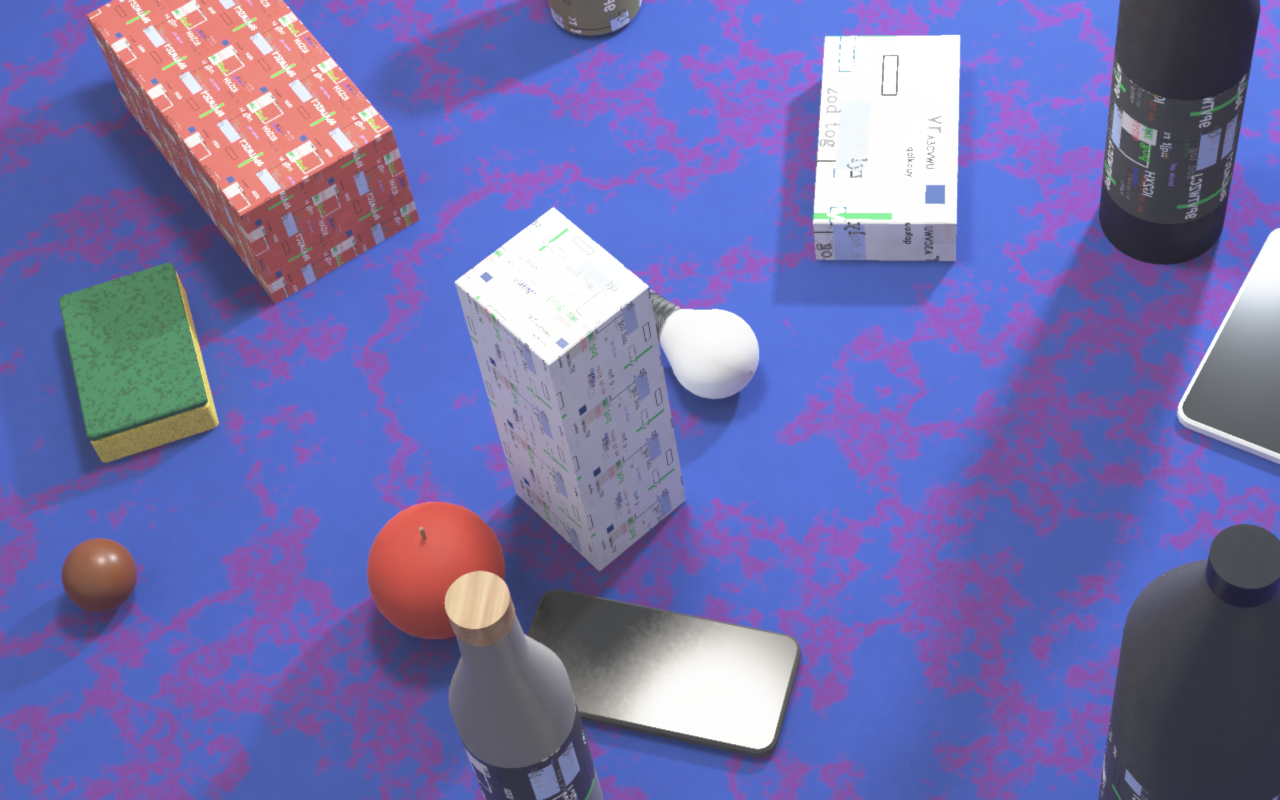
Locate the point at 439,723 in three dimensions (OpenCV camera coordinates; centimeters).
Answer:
(-11.2, 18.0, 124.5)

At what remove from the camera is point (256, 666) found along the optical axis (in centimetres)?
127.8

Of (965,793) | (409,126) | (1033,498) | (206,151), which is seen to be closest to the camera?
(965,793)

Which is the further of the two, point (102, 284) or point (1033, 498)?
point (102, 284)

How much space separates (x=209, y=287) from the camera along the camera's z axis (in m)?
1.439

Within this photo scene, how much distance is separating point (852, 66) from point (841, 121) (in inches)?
1.84

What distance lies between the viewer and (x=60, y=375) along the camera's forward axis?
141.1 centimetres

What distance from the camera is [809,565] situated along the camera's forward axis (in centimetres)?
127.6

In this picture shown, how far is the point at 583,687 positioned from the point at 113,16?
558mm

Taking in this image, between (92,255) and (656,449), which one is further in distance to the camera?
(92,255)

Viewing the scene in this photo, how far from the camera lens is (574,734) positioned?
1114 mm

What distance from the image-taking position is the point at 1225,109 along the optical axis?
1.259 meters

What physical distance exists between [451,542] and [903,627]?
25.6 centimetres

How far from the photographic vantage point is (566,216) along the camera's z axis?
1.440m

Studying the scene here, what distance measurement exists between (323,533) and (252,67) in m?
0.310

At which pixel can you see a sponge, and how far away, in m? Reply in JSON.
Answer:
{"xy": [137, 363], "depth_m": 1.371}

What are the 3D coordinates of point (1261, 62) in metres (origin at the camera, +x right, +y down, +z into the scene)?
(0.402, -0.218, 1.449)

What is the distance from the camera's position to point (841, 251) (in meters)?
1.388
